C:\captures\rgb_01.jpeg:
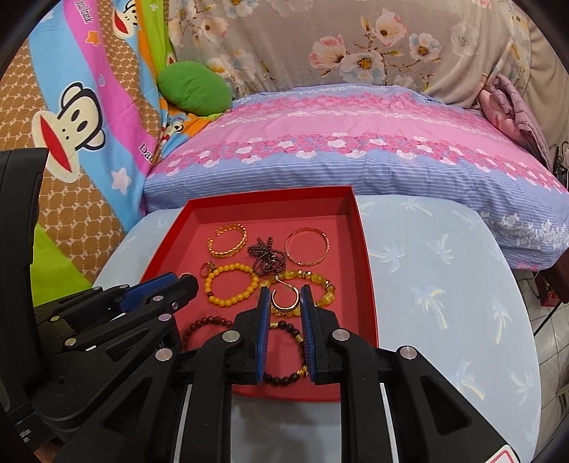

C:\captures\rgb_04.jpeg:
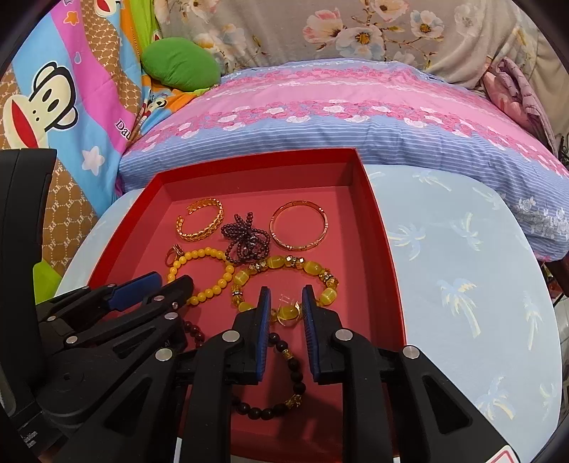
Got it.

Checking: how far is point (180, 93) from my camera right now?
584 millimeters
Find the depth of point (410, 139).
255 millimeters
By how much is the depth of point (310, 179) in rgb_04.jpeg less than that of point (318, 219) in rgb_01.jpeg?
71 millimeters
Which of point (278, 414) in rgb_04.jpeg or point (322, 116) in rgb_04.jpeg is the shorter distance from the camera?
point (278, 414) in rgb_04.jpeg
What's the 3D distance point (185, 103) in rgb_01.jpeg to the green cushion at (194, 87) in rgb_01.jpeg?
80 millimeters
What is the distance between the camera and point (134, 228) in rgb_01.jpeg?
387 millimeters
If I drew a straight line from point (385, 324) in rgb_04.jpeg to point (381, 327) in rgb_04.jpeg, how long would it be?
9 millimeters
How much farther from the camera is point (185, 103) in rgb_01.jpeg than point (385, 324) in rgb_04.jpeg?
547 millimeters
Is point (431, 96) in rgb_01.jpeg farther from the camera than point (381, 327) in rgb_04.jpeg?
yep
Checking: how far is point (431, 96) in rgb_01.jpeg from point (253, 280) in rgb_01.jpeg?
1165 millimeters
